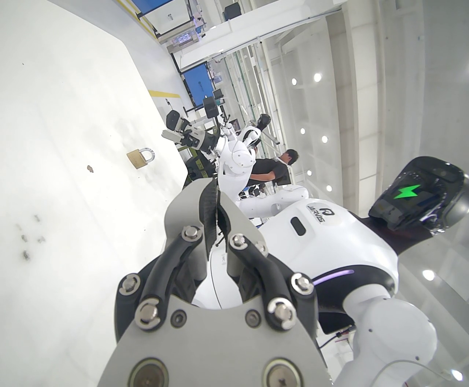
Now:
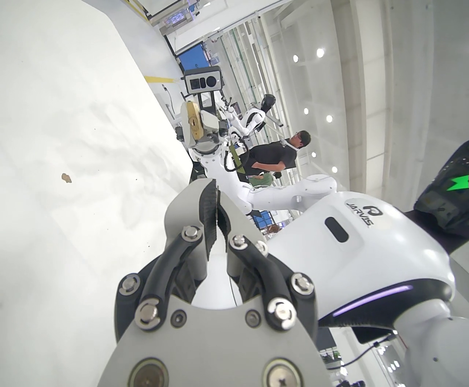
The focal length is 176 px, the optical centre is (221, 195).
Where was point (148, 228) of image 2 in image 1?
[144, 216]
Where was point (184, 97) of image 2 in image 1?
[186, 112]
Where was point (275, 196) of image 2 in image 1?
[257, 204]
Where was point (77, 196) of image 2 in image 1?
[94, 182]
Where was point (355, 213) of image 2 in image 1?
[312, 213]
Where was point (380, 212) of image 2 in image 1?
[332, 213]
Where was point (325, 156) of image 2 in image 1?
[320, 175]
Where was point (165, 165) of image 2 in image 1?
[162, 169]
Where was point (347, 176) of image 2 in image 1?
[341, 195]
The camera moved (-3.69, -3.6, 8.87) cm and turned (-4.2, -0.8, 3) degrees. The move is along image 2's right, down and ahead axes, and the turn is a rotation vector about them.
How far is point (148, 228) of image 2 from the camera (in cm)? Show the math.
In image 1: (144, 216)
Lens distortion: small
With the camera's turn undone = (144, 216) rotated by (4.2, 0.8, -3) degrees = (148, 207)
Parallax in y = 207 - 228 = -21 px
Pixels from centre = 207 - 195 = 12 px
Depth = (focal length · move down - pixels from centre · move ahead) / parallax = (176 · (-3.6) - 12 · 8.87) / (-21) = (-633.6 - 106.44) / (-21) = -740.04 / (-21) = 35.2 cm
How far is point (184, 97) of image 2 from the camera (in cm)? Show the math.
In image 1: (186, 112)
Lens distortion: small
With the camera's turn undone = (186, 112) rotated by (4.2, 0.8, -3) degrees = (182, 98)
Parallax in x = 182 - 184 = -2 px, too small to triangulate
Depth ≈ 415.0 cm
